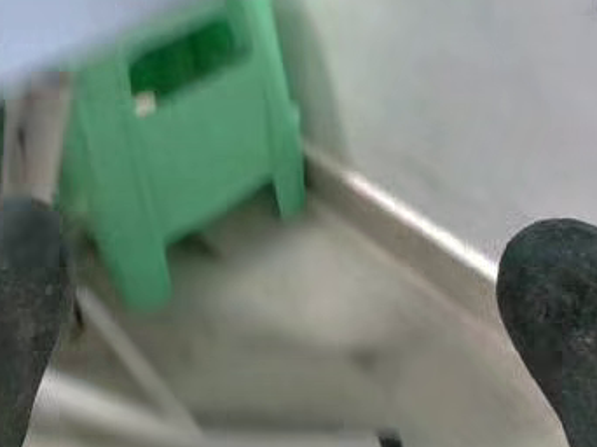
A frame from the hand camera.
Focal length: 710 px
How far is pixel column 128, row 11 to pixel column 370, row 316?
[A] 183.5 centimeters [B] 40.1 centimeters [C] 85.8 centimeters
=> [C] 85.8 centimeters
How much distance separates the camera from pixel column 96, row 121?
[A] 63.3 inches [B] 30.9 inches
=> [B] 30.9 inches
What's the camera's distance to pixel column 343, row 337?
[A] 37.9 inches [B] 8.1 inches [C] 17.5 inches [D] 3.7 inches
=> [A] 37.9 inches
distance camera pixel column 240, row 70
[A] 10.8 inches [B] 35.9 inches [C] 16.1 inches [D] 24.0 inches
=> [B] 35.9 inches
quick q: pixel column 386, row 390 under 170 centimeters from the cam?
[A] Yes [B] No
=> [A] Yes
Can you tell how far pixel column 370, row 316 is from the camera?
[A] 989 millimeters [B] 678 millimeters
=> [A] 989 millimeters
